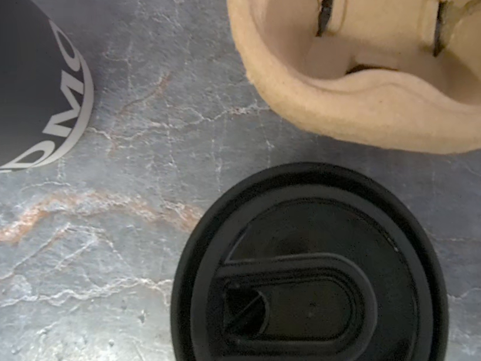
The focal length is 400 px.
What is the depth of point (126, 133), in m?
0.180
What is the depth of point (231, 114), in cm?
17.9
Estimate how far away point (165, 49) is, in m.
0.181
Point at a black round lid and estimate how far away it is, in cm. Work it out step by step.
Pixel: (308, 303)
Edge pixels: (171, 317), (446, 317)
Size in the image = 446 - 171 = 275 px
Actual size: about 8.7 cm
Distance from the camera = focal length * actual size / size in the image = 400 * 8.7 / 275 = 12.7 cm
